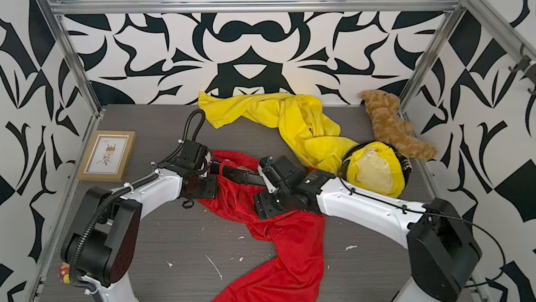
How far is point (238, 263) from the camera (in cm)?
86.6
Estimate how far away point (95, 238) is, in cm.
49.9
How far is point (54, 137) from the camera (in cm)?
100.3
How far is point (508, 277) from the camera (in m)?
0.795
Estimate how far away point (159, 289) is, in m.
0.825
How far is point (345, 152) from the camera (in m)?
1.030
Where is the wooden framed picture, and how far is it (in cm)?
(109, 155), 106.6 cm
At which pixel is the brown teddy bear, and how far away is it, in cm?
(389, 125), 106.9 cm
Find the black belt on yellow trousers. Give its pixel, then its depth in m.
(406, 166), 1.027 m
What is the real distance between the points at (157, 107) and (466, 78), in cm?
101.5
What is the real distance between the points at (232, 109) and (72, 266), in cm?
84.7
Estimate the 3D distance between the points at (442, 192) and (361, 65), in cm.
49.7
